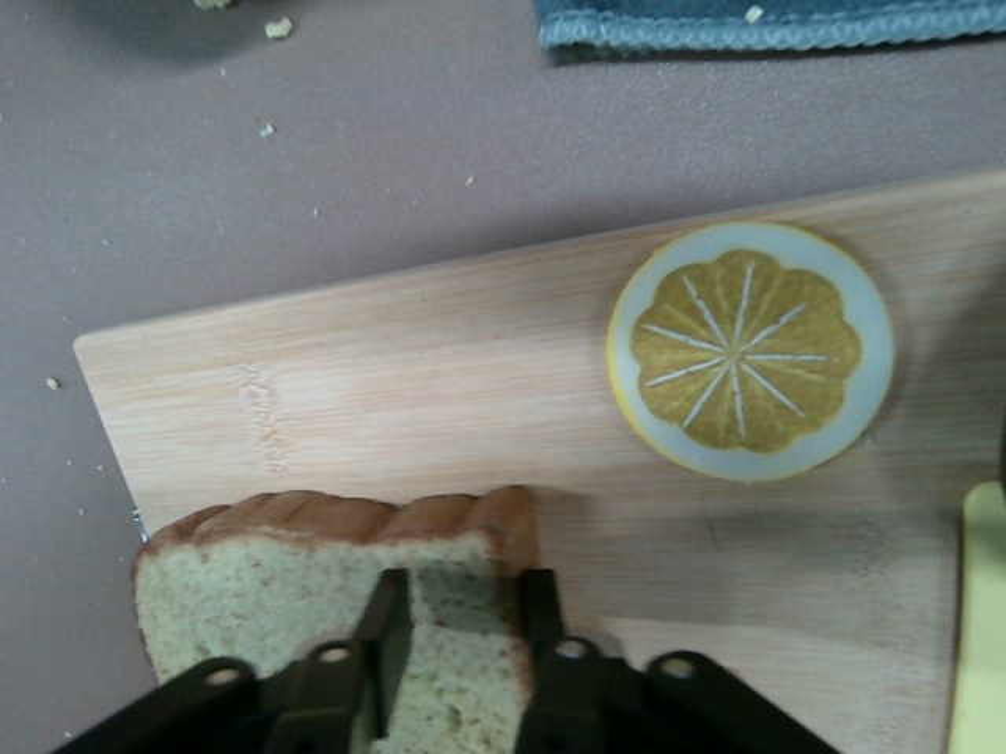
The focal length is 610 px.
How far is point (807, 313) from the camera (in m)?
0.126
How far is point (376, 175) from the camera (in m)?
0.163
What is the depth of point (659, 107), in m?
0.137
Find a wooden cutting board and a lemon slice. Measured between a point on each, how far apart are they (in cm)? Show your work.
Wooden cutting board: pixel (456, 376), depth ≈ 15.9 cm
Lemon slice: pixel (752, 338), depth ≈ 13.1 cm
Difference in the image plane ≈ 6.6 cm
Depth difference = 15.9 - 13.1 = 2.8 cm
Distance = √(difference in the image plane² + depth difference²) = √(6.6² + 2.8²) = 7.2 cm
